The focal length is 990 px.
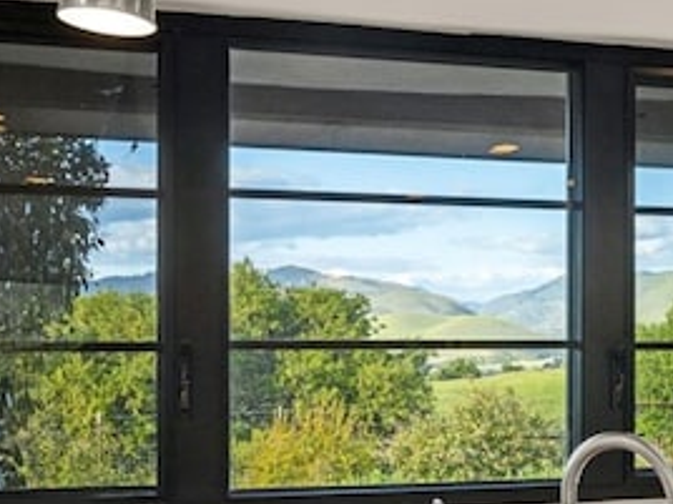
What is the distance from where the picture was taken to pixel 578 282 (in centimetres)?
211

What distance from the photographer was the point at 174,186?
76.4 inches

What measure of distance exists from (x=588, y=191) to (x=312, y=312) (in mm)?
646

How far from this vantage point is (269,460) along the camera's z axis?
1.95 meters

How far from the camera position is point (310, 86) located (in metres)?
2.06

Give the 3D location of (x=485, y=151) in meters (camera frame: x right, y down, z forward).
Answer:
(0.32, -0.21, 2.13)

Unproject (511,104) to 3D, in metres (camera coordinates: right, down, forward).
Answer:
(0.37, -0.31, 2.15)

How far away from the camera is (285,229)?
2.02 m

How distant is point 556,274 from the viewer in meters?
2.13

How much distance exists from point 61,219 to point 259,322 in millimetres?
427

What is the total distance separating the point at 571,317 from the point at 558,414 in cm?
21

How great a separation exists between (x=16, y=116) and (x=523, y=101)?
104cm

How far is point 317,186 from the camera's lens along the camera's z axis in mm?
2039

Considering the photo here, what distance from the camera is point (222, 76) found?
198 cm

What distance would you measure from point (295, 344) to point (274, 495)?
302 millimetres

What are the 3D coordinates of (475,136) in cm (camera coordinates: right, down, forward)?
(30, -24, 213)

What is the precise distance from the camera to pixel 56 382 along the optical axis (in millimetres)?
1879

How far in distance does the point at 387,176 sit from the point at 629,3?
2.03ft
